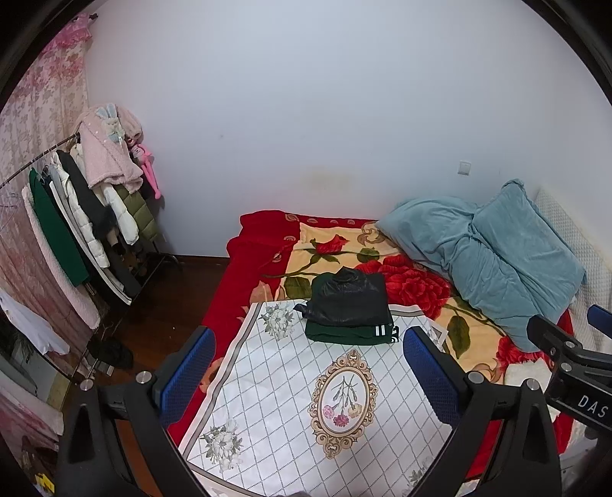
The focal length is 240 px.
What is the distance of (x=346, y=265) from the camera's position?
1175mm

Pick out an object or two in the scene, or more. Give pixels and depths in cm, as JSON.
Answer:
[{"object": "black jacket", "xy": [350, 298], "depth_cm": 85.5}, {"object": "green garment", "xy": [344, 332], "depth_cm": 81.0}, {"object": "white floral cloth", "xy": [283, 401], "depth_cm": 67.4}]

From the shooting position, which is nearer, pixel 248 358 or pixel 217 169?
pixel 248 358

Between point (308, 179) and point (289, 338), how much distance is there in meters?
0.933

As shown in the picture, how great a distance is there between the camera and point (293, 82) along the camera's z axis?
3.286ft

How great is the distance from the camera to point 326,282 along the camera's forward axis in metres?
0.940

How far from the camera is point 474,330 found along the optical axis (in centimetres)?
79.2

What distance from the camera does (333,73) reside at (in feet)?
3.093

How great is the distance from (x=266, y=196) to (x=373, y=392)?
4.161ft

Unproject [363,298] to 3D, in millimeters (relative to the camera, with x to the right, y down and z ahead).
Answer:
(226, 159, 846)

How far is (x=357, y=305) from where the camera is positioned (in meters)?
0.832

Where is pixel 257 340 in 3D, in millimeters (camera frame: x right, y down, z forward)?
(-176, 330, 864)

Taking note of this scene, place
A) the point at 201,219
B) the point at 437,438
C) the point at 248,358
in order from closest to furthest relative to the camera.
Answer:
1. the point at 437,438
2. the point at 248,358
3. the point at 201,219

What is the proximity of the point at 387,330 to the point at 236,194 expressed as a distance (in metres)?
1.251

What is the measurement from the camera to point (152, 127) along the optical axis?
1223 millimetres

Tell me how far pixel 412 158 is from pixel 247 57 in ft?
3.572

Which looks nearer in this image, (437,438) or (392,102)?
(437,438)

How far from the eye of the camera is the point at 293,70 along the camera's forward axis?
95.6cm
